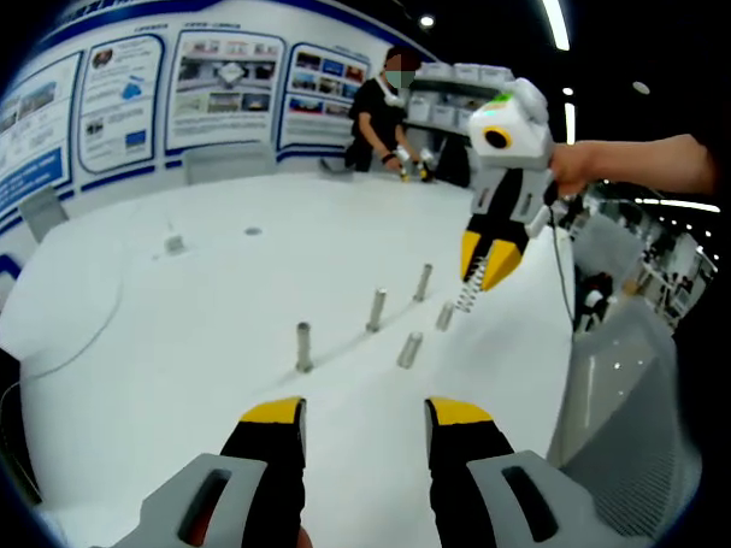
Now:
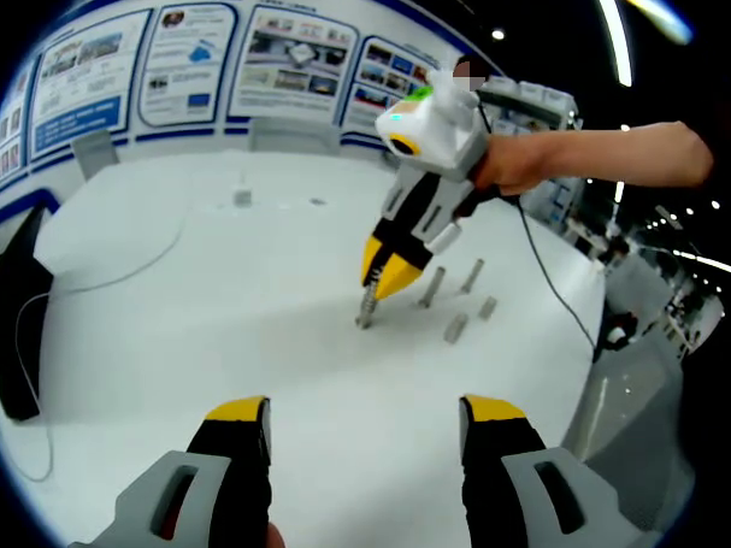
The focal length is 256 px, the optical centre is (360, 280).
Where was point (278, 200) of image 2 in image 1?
[213, 238]
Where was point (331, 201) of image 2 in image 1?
[268, 228]
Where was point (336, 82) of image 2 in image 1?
[269, 96]
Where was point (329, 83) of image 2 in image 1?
[261, 99]
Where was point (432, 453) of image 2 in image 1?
[401, 493]
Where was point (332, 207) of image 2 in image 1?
[270, 235]
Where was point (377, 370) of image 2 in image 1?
[328, 416]
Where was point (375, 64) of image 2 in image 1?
[305, 71]
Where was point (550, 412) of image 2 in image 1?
[532, 414]
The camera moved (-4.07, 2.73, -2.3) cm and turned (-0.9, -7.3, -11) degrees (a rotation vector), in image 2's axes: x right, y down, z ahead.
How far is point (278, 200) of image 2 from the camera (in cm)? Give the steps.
Match in image 1: (213, 238)
Lens distortion: too large to triangulate
Depth: about 49.5 cm
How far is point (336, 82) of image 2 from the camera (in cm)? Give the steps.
Match in image 1: (269, 96)
Lens distortion: too large to triangulate
Depth: about 173.6 cm
